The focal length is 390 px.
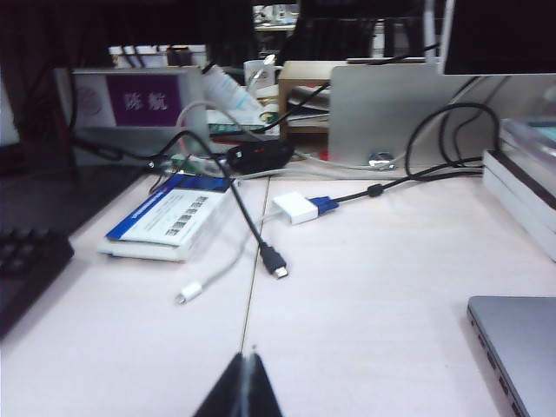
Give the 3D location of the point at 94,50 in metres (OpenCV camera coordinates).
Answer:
(-0.310, -0.257, 0.643)

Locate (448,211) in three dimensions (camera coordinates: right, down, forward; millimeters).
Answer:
(214, 3, 518)

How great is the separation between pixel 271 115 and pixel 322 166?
0.134 m

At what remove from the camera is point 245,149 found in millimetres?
630

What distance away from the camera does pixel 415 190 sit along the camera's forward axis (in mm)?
574

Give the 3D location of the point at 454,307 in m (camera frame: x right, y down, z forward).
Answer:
(0.153, 0.089, 0.358)

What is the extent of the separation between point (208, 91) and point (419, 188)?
1.267 feet

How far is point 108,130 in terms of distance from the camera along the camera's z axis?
2.071 ft

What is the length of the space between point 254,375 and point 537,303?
13.29 inches

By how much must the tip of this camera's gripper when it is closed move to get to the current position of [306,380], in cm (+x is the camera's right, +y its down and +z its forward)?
(2.5, 8.8, 19.7)

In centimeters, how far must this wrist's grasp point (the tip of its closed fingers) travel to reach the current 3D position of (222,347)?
24.0

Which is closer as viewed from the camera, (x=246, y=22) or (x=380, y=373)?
(x=380, y=373)

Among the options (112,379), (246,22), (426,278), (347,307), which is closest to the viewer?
(112,379)

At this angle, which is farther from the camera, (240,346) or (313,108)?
(313,108)

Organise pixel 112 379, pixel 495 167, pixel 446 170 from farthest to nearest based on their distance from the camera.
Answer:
1. pixel 446 170
2. pixel 495 167
3. pixel 112 379

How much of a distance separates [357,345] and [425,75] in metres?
0.425

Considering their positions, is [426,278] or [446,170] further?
[446,170]

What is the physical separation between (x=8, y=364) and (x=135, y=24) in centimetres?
55.7

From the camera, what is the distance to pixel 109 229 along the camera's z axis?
0.488 m

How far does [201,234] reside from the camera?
44.9cm

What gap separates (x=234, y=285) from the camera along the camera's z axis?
1.277 feet

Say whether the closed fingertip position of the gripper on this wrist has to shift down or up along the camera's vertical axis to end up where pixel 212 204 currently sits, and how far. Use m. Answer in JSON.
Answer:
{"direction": "up", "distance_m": 0.044}

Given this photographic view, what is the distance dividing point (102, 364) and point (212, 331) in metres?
0.086

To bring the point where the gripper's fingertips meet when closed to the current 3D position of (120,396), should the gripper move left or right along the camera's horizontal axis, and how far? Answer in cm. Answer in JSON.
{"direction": "left", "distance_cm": 10.8}

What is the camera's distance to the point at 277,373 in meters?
0.298

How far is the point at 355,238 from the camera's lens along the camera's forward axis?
1.518 ft

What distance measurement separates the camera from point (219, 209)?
1.628ft
